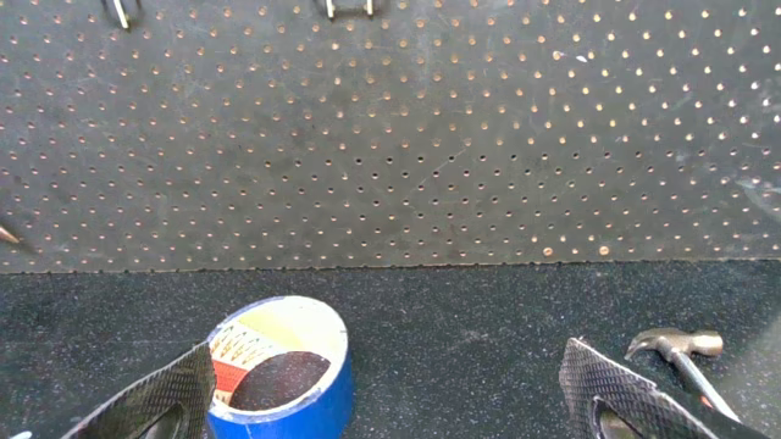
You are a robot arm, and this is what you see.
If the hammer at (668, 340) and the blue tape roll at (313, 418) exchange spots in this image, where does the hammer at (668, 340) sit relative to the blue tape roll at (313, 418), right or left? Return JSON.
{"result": "left"}
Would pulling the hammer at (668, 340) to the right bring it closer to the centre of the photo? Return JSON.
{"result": "no"}
